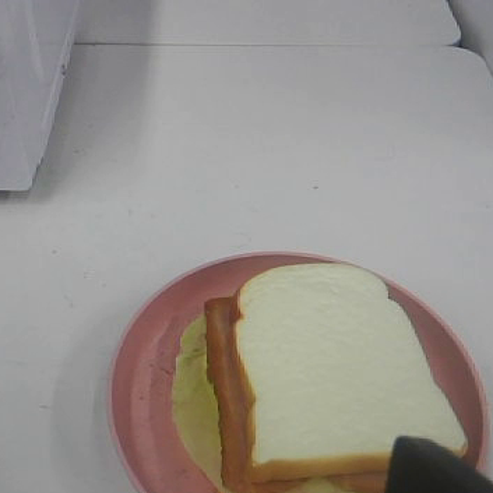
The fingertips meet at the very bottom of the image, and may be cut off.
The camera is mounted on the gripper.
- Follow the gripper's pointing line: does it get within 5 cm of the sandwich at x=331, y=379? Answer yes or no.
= no
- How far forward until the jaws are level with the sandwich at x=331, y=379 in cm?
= 22.6
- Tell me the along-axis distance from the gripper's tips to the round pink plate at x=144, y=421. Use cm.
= 24.4
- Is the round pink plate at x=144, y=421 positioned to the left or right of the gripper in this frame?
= left
